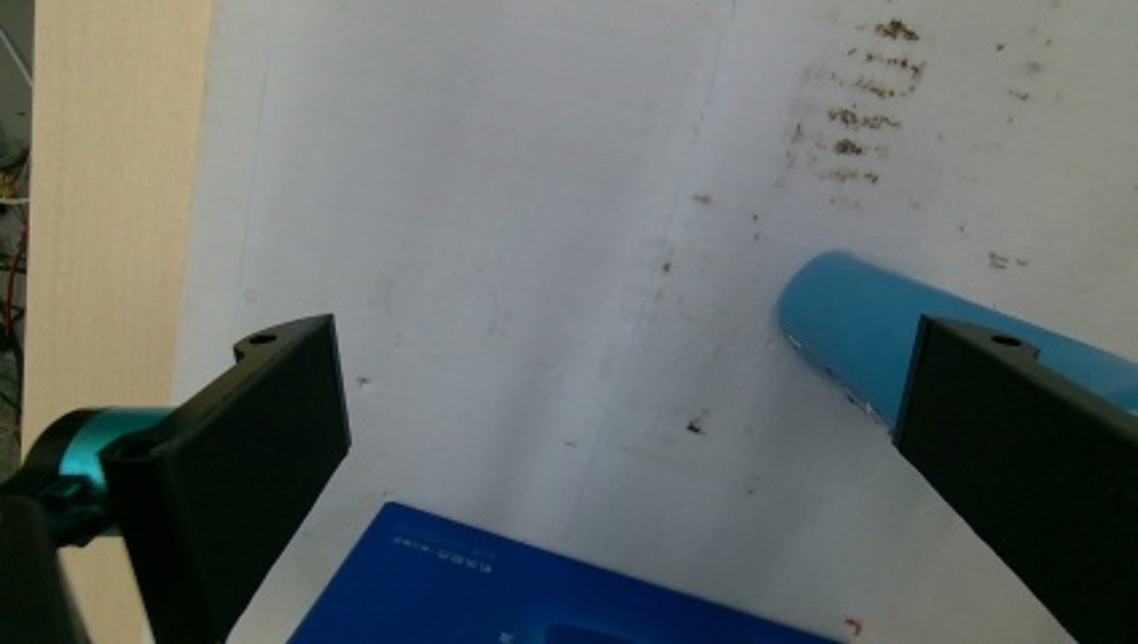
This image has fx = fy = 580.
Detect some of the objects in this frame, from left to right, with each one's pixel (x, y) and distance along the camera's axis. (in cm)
1. dark blue box: [414, 575]; 24.8 cm
2. blue cylinder: [854, 320]; 18.5 cm

